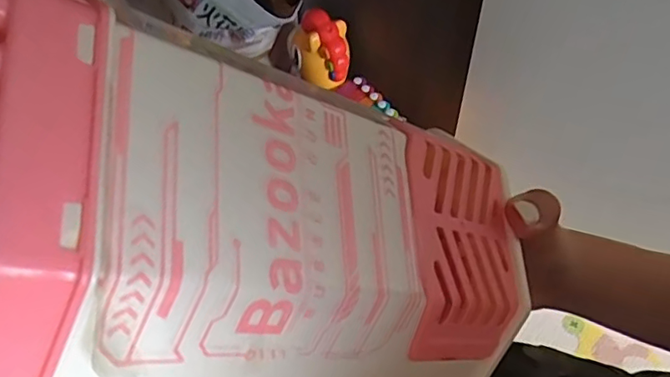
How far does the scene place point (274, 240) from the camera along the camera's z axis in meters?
0.147

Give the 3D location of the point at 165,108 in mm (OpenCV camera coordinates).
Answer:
(-41, -19, 135)

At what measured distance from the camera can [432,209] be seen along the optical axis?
20.4cm

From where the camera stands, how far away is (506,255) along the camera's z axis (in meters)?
0.230

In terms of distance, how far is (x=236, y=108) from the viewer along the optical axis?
0.151 m

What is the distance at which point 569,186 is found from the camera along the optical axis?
0.662 metres

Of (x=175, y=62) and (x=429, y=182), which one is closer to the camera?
(x=175, y=62)

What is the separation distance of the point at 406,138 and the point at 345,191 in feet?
0.144

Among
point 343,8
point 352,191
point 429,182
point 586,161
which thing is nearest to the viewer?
point 352,191

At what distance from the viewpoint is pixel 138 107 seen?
0.424 feet

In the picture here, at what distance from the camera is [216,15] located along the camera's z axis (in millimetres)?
679

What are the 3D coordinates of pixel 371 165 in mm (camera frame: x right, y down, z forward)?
(12, -8, 186)

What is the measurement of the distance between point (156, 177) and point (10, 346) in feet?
0.147

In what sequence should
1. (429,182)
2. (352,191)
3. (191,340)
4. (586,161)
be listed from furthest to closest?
(586,161)
(429,182)
(352,191)
(191,340)

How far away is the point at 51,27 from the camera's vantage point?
0.119 metres

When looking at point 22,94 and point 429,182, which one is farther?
point 429,182

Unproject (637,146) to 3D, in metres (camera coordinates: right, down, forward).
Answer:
(0.312, -0.043, 0.587)

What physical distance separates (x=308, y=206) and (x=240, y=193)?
0.076ft

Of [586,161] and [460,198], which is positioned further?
[586,161]

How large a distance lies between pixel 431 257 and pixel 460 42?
31.12 inches

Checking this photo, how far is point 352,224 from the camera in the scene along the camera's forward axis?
0.558 feet

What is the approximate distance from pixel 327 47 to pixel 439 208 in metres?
0.553

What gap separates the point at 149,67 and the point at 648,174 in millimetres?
611
